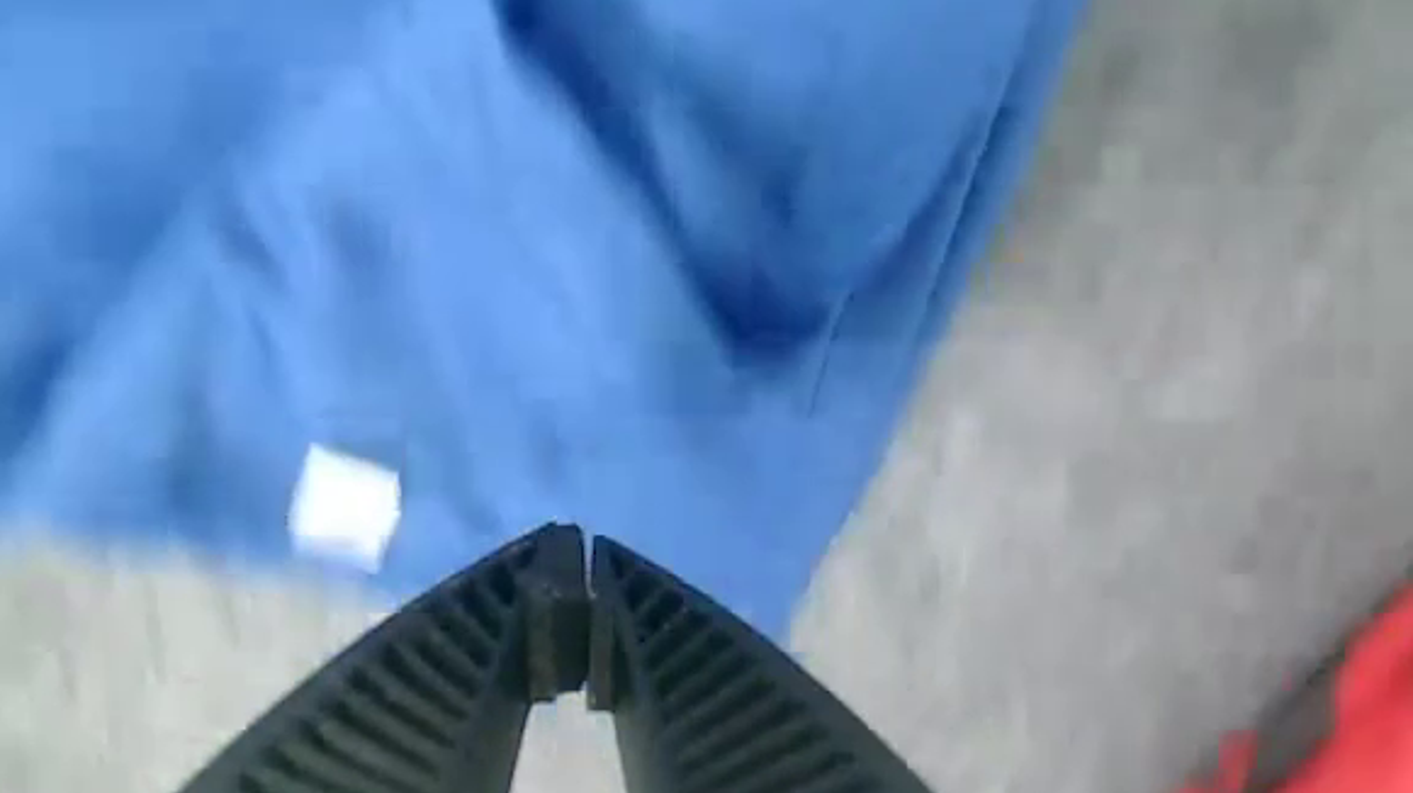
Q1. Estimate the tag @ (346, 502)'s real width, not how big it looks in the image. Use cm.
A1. about 1.7 centimetres

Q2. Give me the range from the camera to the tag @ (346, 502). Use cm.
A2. about 17.9 centimetres

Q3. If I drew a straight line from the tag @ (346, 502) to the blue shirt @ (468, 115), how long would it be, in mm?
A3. about 66 millimetres

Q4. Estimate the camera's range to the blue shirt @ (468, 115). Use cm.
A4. about 15.7 centimetres

